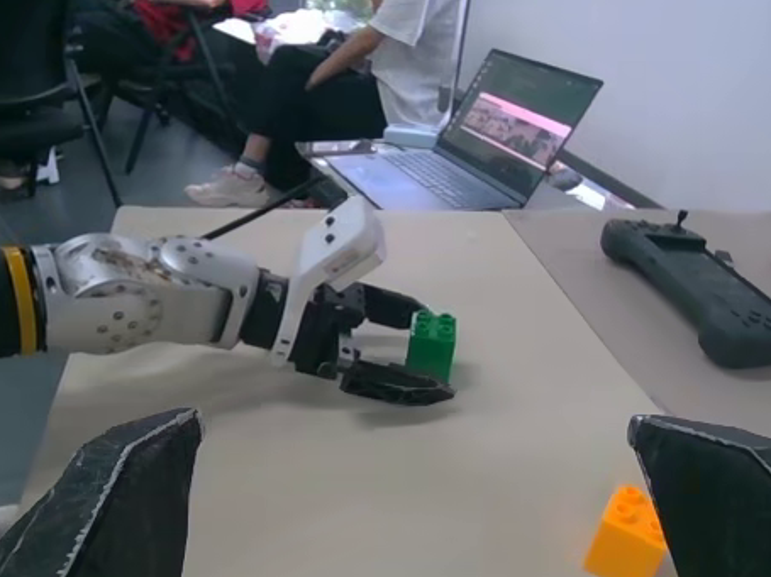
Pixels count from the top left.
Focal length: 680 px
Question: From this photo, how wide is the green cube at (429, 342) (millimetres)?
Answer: Around 30 millimetres.

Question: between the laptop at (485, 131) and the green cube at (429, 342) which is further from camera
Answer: The laptop.

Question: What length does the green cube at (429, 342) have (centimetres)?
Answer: Around 4.3 centimetres.

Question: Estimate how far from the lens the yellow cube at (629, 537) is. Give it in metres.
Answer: Around 0.320 metres.

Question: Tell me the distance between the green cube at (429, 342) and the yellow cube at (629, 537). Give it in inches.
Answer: Around 7.0 inches.

